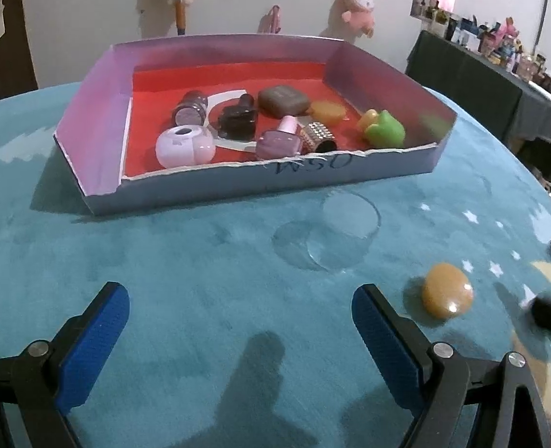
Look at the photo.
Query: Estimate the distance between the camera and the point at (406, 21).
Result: Maybe 111.6cm.
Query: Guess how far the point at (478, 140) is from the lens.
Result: I'd say 36.1cm.
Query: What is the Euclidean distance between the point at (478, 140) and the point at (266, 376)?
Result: My estimate is 43.2cm.
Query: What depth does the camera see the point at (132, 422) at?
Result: 10.4cm from the camera.
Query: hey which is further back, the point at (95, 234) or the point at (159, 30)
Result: The point at (159, 30) is the farther one.
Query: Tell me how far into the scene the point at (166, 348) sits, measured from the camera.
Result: I'd say 13.3cm.
